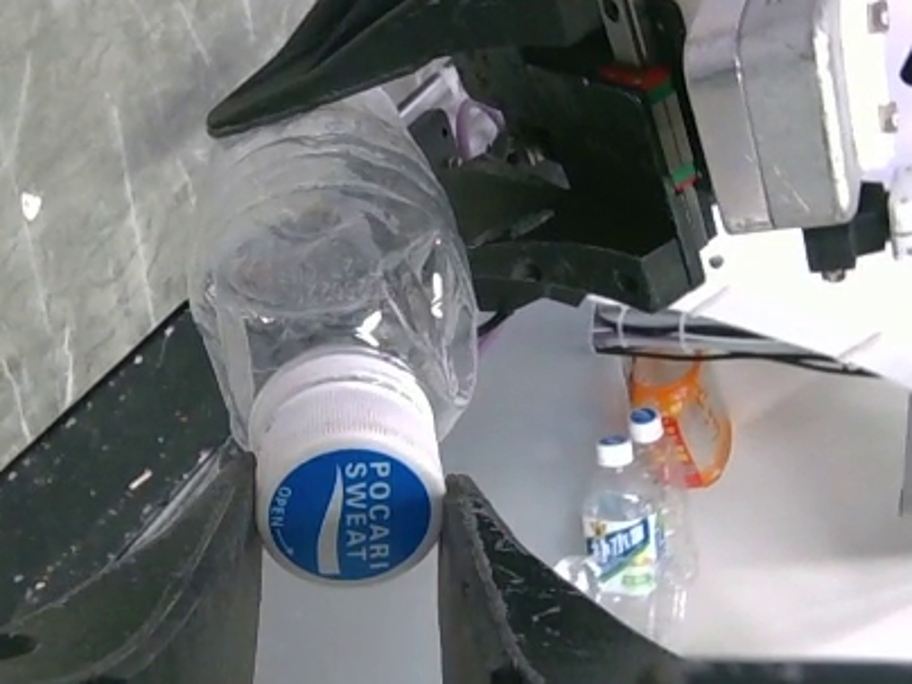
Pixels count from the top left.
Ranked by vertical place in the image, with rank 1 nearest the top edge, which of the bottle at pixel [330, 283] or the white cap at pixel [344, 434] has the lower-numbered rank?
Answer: The bottle.
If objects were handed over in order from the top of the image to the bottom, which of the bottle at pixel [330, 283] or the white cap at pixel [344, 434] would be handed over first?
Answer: The bottle.
